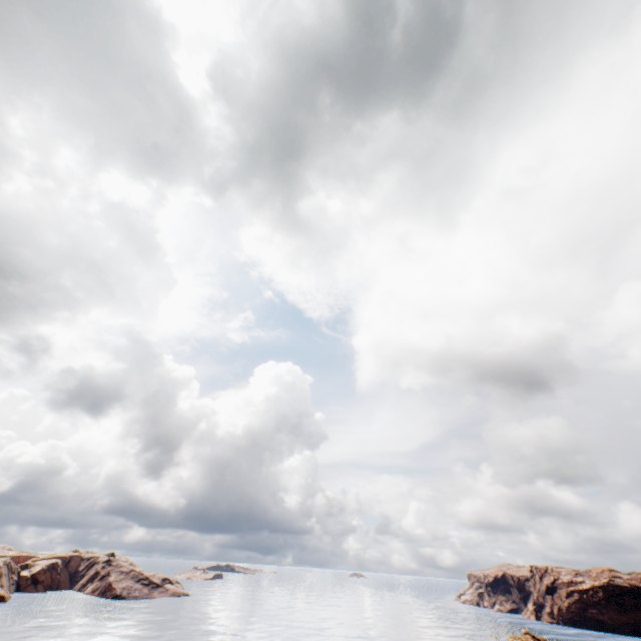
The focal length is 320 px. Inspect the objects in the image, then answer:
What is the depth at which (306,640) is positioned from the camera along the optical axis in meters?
64.2

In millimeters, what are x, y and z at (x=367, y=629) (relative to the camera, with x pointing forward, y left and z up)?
(77938, -11325, -75137)

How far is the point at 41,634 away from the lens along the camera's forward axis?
185 ft

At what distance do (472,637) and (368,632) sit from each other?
25.6m

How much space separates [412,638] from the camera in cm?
7194

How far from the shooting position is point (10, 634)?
55.5 metres

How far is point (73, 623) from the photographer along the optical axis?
65438 mm

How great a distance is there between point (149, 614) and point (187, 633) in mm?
23074

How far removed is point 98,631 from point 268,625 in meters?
35.4

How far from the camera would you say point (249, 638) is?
63.1 m

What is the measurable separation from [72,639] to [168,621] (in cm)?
2359

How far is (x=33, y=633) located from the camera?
56844mm

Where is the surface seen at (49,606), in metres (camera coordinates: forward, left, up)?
(79.62, 67.31, -71.04)

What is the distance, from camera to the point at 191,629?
66688mm

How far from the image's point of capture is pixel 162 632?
6306cm

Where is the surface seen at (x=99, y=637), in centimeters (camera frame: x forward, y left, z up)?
(5703, 3930, -5641)
